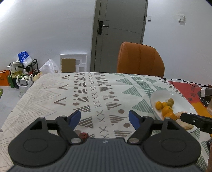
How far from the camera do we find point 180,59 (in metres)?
0.83

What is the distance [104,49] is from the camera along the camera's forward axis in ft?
5.13

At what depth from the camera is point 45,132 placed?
60 millimetres

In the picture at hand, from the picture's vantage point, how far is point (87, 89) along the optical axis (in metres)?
0.36

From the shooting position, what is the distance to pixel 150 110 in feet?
0.96

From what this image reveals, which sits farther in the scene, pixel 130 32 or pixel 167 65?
pixel 130 32

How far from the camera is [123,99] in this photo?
0.32 metres

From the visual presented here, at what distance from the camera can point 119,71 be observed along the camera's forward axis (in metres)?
0.67

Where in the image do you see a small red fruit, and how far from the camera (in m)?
(83,135), 0.188 m

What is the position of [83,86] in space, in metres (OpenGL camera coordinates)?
(-0.084, 0.007, -0.372)

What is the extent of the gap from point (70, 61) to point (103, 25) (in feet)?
2.68

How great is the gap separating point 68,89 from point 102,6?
153.8 cm

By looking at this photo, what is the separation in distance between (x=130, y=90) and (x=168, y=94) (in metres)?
0.16

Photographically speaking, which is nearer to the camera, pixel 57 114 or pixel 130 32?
pixel 57 114

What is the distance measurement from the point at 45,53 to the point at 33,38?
1.282 feet

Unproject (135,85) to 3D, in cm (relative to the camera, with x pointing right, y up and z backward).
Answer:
(12.8, 1.2, -41.4)

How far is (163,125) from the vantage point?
0.07 metres

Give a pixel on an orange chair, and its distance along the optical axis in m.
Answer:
(140, 59), 0.779 m

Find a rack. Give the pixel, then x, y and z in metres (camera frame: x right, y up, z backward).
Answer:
(32, 64), at (-1.286, 0.431, -1.356)

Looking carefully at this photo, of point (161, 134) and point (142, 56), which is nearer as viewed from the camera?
point (161, 134)
